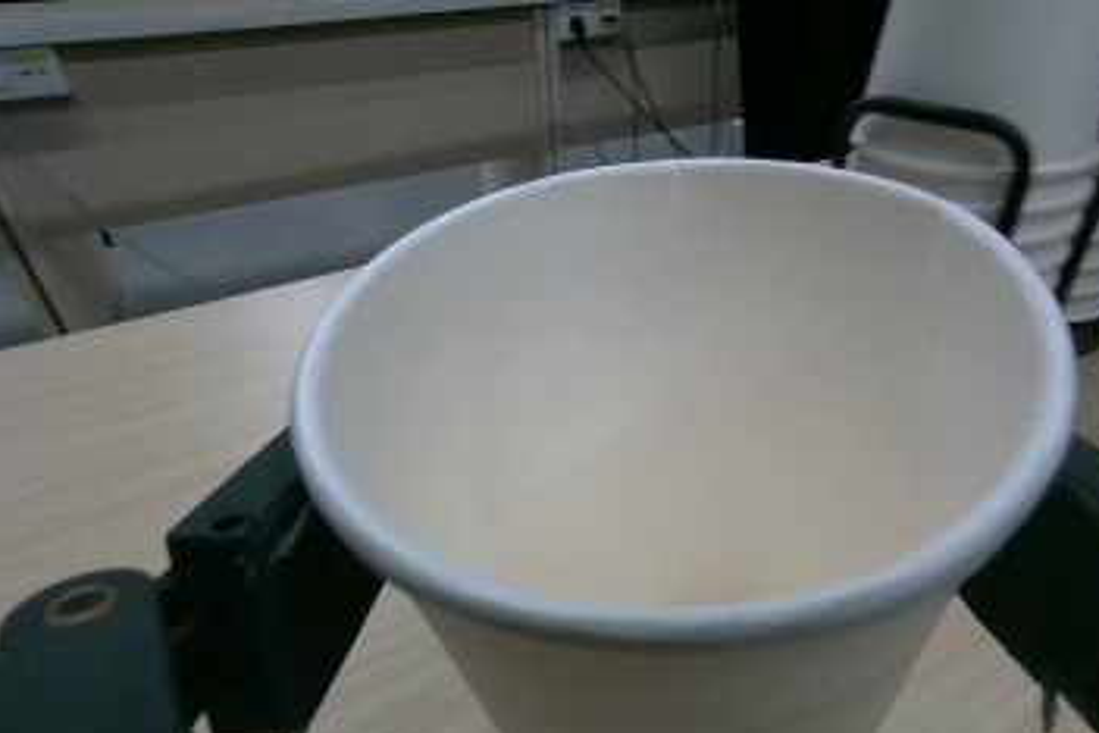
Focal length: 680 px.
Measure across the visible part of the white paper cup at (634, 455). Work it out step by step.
Actual size ≈ 6.5 cm
Edge pixels: (299, 455), (1062, 455)
Apparent size = 1062 − 299 = 763 px
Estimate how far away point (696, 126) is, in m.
1.894
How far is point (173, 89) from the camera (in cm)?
136.9
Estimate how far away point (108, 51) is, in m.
1.299
